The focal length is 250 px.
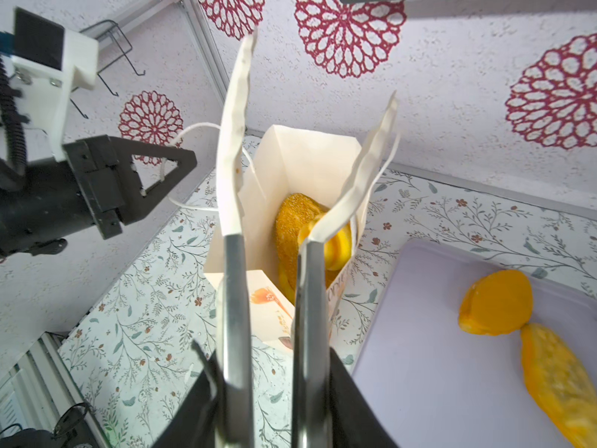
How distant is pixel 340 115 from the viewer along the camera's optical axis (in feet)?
2.028

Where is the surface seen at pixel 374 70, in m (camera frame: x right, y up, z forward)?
(0.146, 0.283, 0.501)

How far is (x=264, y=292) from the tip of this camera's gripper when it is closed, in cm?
14.9

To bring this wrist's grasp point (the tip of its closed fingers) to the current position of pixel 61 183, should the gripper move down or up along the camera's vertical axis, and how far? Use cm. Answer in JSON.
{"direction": "up", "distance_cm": 7.5}

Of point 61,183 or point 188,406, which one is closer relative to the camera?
point 188,406

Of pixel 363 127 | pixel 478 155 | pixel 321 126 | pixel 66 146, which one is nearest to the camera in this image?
pixel 66 146

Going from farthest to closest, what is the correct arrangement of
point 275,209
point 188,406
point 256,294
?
point 275,209, point 256,294, point 188,406

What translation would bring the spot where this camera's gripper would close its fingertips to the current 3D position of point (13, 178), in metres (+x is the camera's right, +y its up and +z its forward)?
(-0.172, 0.075, 0.047)

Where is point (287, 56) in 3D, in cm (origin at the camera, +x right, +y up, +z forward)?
(-2.9, 36.0, 56.6)

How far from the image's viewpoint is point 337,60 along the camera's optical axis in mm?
519

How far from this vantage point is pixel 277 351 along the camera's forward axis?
1.424 feet

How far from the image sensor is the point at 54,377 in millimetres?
475

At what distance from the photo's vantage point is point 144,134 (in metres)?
0.592

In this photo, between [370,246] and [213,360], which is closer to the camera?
[213,360]

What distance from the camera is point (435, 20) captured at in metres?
0.400

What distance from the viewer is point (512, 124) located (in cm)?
46.2

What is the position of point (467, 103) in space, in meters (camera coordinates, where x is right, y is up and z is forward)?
(0.296, 0.200, 0.469)

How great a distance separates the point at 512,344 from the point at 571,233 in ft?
0.710

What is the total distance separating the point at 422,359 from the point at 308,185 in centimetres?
29.5

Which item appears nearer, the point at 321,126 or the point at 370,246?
the point at 370,246

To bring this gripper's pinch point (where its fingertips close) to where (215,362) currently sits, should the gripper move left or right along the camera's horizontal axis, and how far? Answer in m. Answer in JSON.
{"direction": "left", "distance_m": 0.017}

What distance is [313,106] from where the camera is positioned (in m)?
0.634

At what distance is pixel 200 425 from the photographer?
60mm

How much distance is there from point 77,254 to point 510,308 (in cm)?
82.7

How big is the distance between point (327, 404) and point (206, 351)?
1.492 ft

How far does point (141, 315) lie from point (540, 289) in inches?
28.22

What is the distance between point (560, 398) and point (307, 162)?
0.392 m
